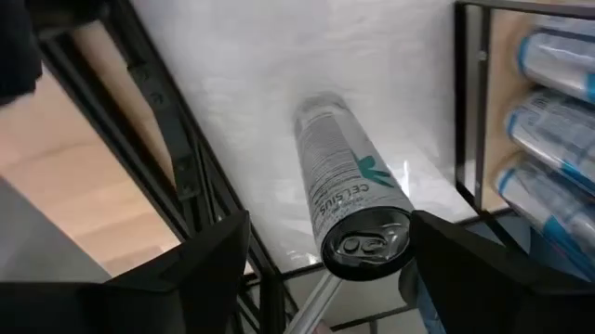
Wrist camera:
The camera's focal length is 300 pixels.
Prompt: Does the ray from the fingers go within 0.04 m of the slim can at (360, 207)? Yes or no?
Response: yes

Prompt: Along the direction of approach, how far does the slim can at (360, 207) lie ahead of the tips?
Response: Roughly 3.6 cm.

